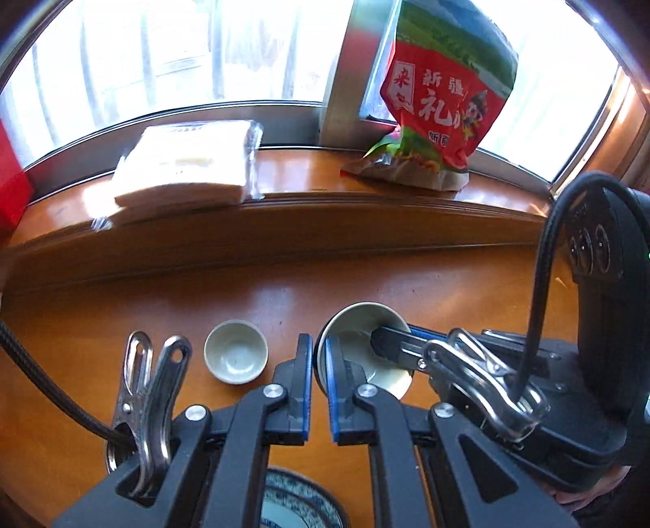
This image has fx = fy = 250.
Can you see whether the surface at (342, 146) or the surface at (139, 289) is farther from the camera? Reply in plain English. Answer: The surface at (342, 146) lies farther out.
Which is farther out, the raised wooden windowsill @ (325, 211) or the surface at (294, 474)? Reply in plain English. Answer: The raised wooden windowsill @ (325, 211) is further away.
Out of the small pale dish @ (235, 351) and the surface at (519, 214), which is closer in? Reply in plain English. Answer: It's the small pale dish @ (235, 351).
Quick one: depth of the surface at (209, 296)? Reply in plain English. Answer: That's 26.4 centimeters.
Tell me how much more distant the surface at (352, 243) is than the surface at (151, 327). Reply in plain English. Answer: I'd say 7.8 centimeters.
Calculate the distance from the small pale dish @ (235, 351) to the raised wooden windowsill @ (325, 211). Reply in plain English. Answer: About 16.8 centimeters apart.
